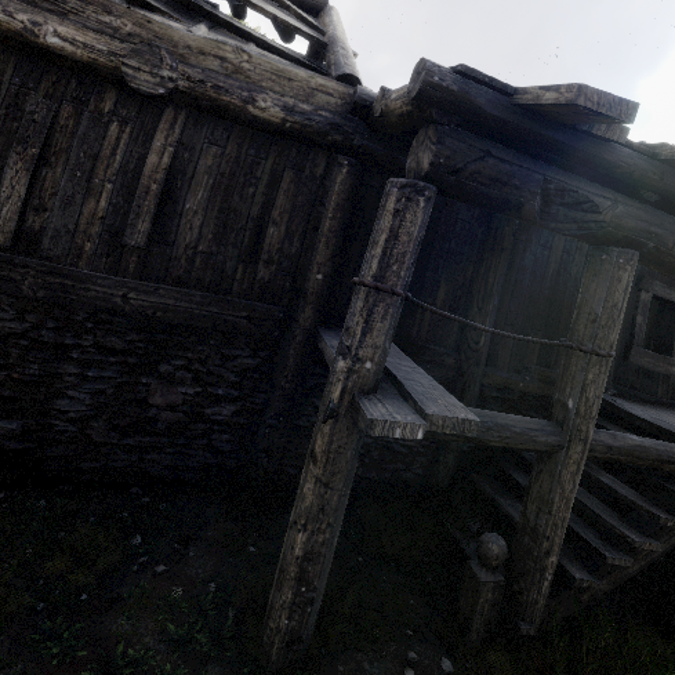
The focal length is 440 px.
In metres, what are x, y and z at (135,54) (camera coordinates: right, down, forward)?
(-2.14, -3.02, 4.63)

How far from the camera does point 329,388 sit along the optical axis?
3662 millimetres

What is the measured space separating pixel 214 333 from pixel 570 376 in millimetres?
3972

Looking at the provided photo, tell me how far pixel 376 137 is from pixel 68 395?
4.66 m

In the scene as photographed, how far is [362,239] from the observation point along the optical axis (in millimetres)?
5661

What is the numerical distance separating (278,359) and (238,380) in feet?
1.77

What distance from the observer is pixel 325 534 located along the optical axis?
12.2ft

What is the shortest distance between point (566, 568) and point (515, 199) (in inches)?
145

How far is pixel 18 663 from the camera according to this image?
141 inches

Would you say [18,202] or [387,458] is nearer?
[18,202]

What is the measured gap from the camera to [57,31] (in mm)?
4432

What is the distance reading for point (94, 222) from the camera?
193 inches

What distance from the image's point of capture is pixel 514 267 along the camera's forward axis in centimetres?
623

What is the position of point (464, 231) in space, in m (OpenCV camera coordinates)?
(1.77, -1.49, 5.93)

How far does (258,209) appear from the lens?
5316 mm

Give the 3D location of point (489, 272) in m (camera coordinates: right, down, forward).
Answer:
(2.14, -0.92, 6.00)

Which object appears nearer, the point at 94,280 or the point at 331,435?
the point at 331,435

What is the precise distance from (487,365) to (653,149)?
11.6ft

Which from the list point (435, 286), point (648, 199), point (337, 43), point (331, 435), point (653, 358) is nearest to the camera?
point (331, 435)

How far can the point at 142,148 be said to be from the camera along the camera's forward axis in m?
4.91

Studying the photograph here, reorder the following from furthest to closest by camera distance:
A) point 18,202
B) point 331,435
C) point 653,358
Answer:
point 653,358
point 18,202
point 331,435

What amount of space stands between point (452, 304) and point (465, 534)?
2964mm
